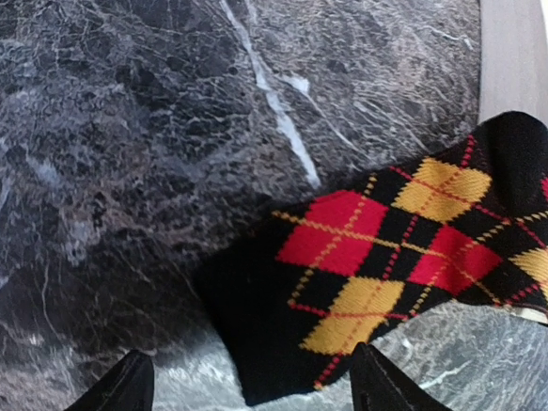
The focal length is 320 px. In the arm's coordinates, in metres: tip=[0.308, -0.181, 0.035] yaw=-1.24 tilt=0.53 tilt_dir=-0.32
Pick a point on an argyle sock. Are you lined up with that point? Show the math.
Argyle sock: at (427, 231)
Spot straight below the gripper: (229, 333)
Gap right in the image: about 0.098 m
Gap up in the image: about 0.033 m
Image right, in the arm's axes = (cos(yaw), sin(yaw)) = (cos(-1.24), sin(-1.24)) = (0.325, -0.946)
Image up, in the arm's axes = (-sin(yaw), cos(yaw)) = (0.946, 0.325)
Move = gap right * image right + gap up * image up = 0.098 * (0.325, -0.946) + 0.033 * (0.946, 0.325) = (0.063, -0.082) m
Target = tip + move = (0.308, -0.181) + (0.063, -0.082) = (0.371, -0.263) m
Distance to move = sqrt(0.063^2 + (-0.082)^2) = 0.103 m
Lined up (within 0.02 m)? 0.103 >= 0.02, so no
